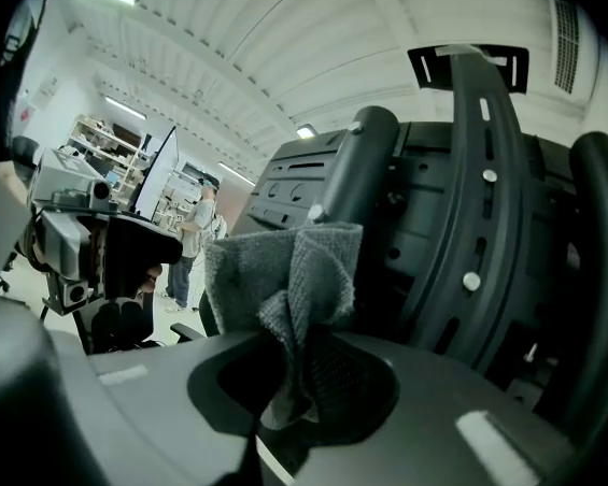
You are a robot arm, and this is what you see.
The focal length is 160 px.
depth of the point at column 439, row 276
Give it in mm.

96 millimetres

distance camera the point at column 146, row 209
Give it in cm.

102.4 centimetres

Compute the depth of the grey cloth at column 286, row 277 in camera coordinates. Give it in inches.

3.8 inches

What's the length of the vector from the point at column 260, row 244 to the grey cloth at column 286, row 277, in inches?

1.0 inches

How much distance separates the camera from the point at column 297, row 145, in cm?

49.6 centimetres

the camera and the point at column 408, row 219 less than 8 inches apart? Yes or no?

yes

